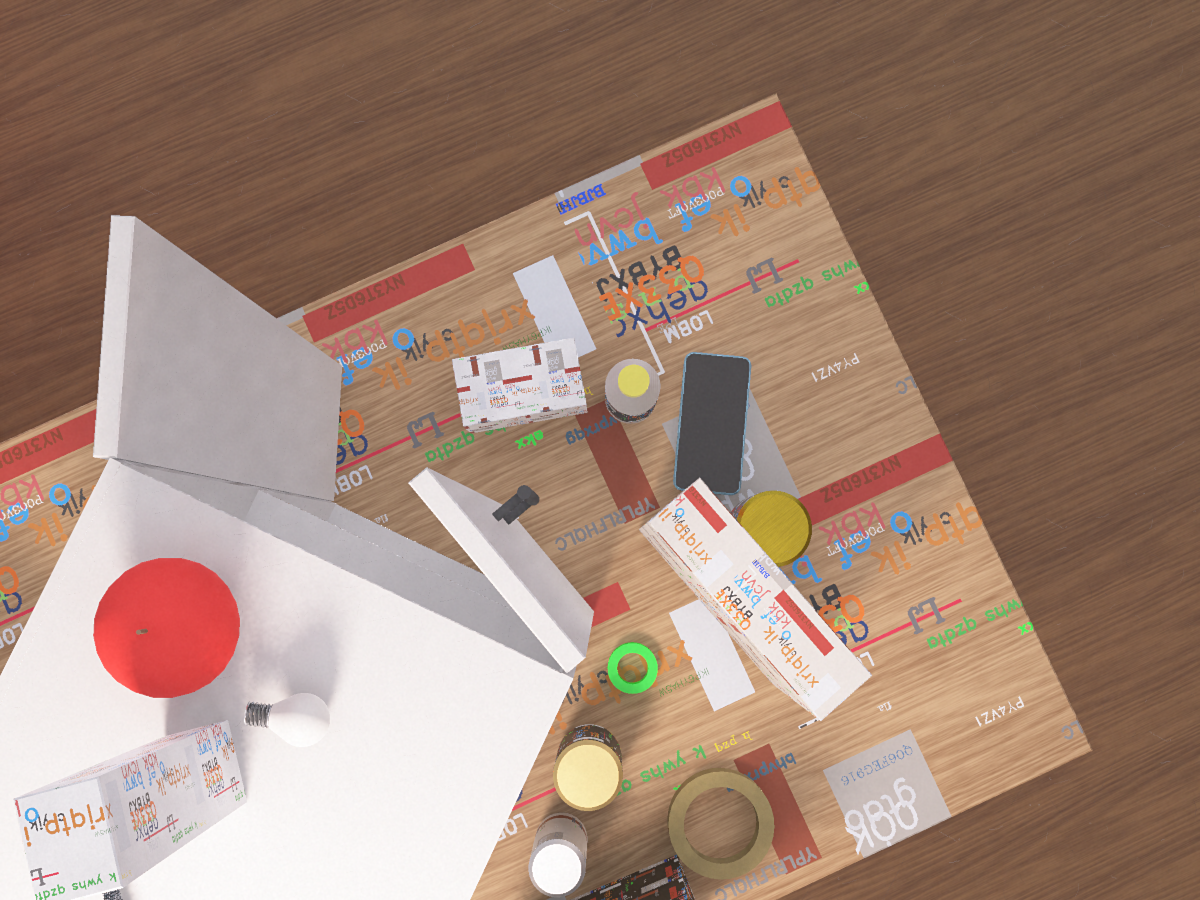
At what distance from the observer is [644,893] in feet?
4.074

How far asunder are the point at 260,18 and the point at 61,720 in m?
1.725

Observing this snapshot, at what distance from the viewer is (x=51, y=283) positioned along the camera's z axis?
216.7cm

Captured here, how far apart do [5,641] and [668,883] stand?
0.726 metres

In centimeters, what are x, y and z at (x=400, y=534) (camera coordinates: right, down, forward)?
(-20.9, 8.8, 136.6)

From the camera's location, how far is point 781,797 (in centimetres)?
134.3

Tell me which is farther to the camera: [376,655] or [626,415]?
[626,415]

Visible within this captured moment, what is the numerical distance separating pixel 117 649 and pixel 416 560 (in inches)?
26.68

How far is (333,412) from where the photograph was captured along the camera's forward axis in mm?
1344

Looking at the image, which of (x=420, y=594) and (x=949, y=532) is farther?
(x=949, y=532)

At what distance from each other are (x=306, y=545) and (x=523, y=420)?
344 millimetres

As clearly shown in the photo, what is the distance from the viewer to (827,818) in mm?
1341

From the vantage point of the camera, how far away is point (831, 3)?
220.2 cm

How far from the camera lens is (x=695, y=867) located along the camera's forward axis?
4.311ft

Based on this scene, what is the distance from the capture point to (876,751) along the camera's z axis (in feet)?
4.417

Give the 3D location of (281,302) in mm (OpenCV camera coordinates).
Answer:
(-528, -245, 2164)

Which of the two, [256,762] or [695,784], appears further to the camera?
[695,784]

